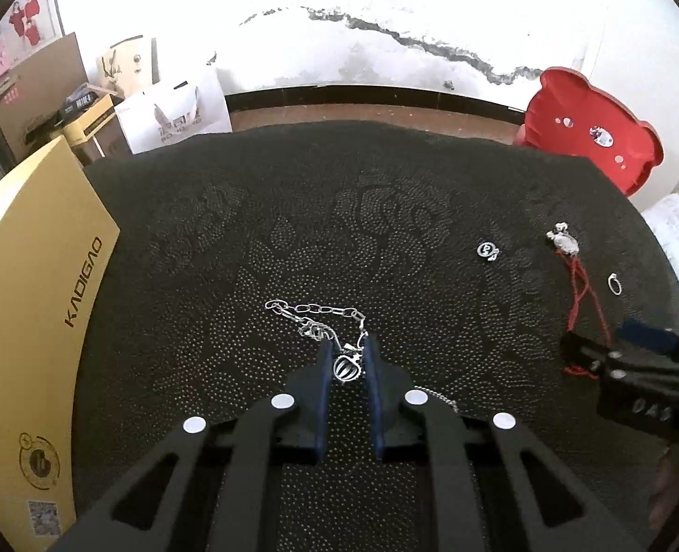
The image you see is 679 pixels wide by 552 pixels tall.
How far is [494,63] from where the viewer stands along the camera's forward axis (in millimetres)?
999

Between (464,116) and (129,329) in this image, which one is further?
(464,116)

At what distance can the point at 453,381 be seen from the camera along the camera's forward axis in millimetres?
139

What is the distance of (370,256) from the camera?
184 mm

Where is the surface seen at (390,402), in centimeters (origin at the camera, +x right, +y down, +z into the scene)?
(1.5, 3.8, 7.8)

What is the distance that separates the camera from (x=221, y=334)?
15.4 centimetres

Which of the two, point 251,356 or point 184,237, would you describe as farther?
point 184,237

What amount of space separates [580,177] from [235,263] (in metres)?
0.420

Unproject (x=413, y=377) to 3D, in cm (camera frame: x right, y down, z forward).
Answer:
(3.9, 5.4, 14.2)

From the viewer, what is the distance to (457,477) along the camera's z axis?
0.148 ft

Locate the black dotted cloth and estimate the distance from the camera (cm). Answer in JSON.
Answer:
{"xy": [343, 213], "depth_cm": 20.4}

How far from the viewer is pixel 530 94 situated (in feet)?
3.600

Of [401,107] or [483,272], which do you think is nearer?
[483,272]

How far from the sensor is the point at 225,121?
3.413 feet

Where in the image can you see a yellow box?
(33, 306)

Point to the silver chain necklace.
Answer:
(318, 318)

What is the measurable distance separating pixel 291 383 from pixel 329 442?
61 millimetres

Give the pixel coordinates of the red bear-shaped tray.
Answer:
(592, 132)

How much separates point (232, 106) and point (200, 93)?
42.0cm

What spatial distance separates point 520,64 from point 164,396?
180.0cm

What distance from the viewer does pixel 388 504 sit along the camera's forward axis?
0.105m
